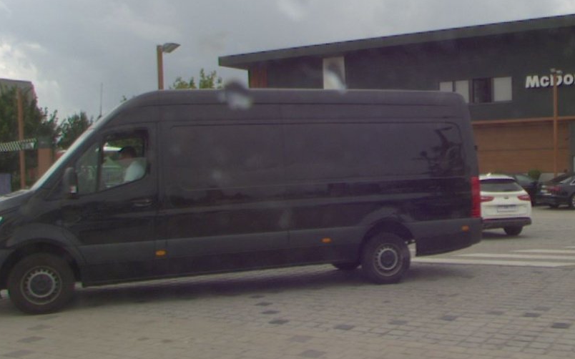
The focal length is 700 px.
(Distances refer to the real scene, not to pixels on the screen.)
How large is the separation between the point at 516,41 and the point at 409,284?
33.5 m

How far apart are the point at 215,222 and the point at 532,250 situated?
682 centimetres

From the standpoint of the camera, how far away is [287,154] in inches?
364

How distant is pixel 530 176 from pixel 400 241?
102 ft

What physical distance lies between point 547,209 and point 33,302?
76.6 feet

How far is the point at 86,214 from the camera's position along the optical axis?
8.65 meters

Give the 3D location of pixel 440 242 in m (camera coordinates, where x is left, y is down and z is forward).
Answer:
(-2.18, 0.86, 9.78)

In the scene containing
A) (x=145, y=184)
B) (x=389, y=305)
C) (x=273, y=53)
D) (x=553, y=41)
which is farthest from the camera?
(x=273, y=53)

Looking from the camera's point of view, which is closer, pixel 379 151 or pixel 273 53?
pixel 379 151

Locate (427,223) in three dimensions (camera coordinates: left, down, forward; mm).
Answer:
(-1963, 598, 9674)

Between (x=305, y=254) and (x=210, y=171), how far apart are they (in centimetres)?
161

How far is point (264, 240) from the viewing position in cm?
905

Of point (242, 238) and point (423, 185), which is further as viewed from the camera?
point (423, 185)

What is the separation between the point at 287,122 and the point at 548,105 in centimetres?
3306

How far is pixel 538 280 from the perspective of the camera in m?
9.28

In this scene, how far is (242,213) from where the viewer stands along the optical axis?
29.8 feet

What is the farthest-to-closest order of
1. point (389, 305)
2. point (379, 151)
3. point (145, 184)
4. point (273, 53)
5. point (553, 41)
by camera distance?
1. point (273, 53)
2. point (553, 41)
3. point (379, 151)
4. point (145, 184)
5. point (389, 305)

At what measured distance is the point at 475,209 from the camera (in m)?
9.89

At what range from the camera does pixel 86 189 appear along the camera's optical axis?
8.72 m

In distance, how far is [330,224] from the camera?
9.37 meters

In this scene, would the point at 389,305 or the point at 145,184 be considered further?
the point at 145,184

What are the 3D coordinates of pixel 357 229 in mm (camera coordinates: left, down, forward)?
(-954, 652, 9416)

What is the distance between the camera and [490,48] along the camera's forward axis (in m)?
40.5
